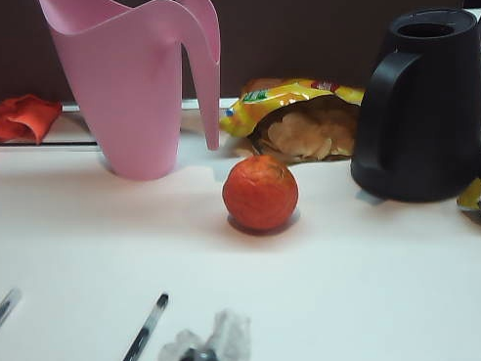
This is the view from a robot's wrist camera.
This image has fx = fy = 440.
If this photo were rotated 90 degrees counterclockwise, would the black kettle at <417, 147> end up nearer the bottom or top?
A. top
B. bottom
A.
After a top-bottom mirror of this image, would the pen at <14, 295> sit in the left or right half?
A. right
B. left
B.
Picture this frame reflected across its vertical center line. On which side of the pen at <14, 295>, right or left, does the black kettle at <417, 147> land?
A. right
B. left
B.
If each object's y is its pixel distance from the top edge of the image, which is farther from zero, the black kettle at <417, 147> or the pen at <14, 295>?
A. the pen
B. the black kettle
A.
